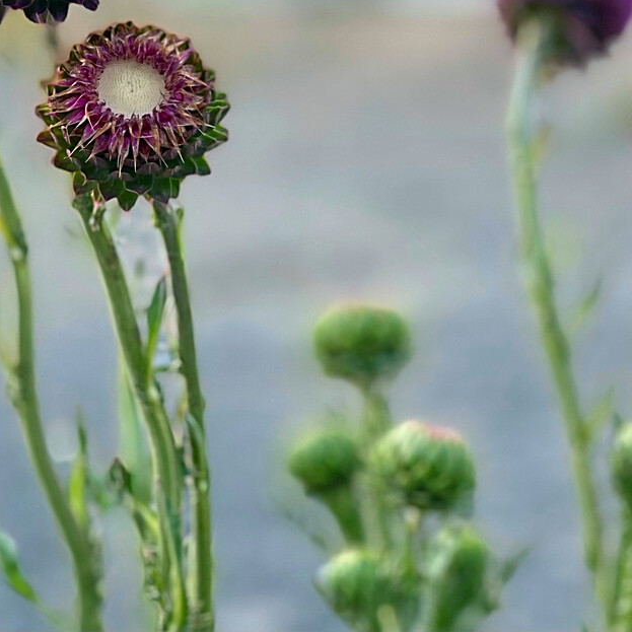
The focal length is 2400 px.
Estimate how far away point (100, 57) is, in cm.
54.7
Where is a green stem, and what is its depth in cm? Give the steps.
Pixel: (544, 292)
Edges: (518, 43), (602, 604)
Size in pixels = sqrt((602 - 518)^2 + (604 - 43)^2) = 567 px
Real size: about 16.2 cm
Distance = focal length * real size / size in pixels = 2400 * 16.2 / 567 = 68.6 cm
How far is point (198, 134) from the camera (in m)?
0.545
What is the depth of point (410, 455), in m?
0.658
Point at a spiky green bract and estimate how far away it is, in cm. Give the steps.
Pixel: (124, 135)
Edges: (43, 143), (224, 95)
Size in pixels = sqrt((224 - 43)^2 + (143 - 95)^2) = 187 px
Real size: about 4.2 cm
Distance = focal length * real size / size in pixels = 2400 * 4.2 / 187 = 53.9 cm
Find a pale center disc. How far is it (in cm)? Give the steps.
Pixel: (130, 86)
Edges: (99, 79), (164, 94)
Size in pixels = sqrt((164 - 99)^2 + (94 - 79)^2) = 67 px
Real size: about 1.5 cm
Distance = focal length * real size / size in pixels = 2400 * 1.5 / 67 = 53.7 cm
